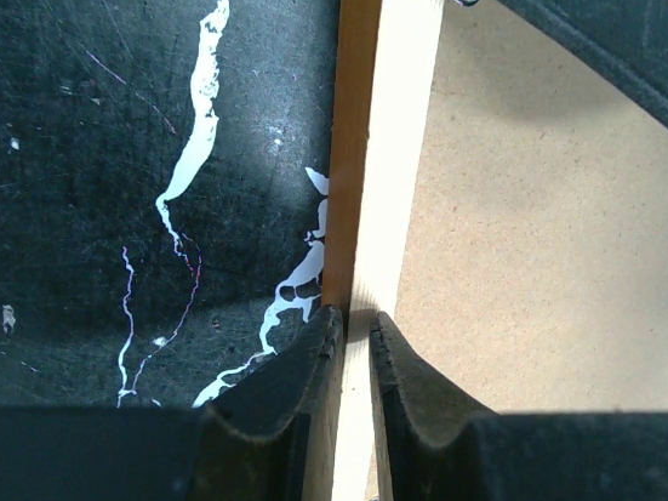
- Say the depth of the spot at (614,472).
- roughly 3.0 cm
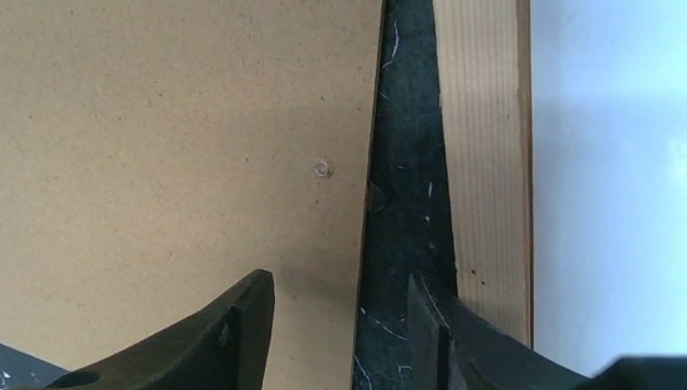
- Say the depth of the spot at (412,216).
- roughly 14.1 cm
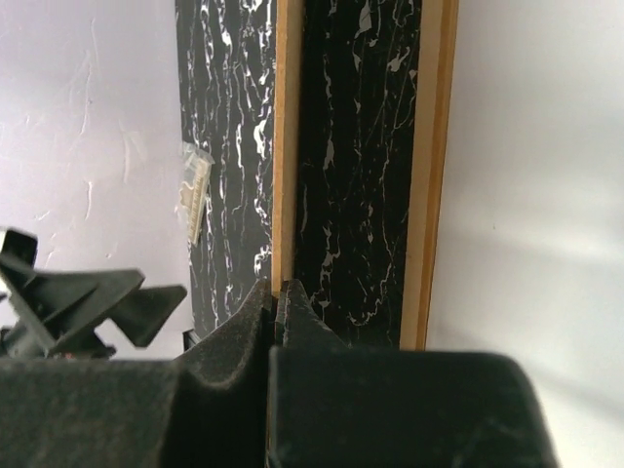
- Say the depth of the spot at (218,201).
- roughly 58.6 cm
